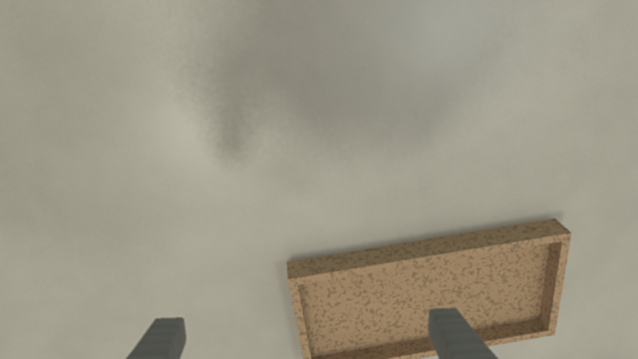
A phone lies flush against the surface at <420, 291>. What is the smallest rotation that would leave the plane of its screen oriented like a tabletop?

About 0 deg.

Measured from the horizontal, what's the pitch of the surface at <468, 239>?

About 90 deg.

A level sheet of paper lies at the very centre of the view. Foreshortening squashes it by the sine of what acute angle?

About 63 deg.

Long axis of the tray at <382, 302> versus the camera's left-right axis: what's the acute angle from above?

About 7 deg.

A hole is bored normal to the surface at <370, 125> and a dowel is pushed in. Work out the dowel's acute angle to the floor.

About 90 deg.

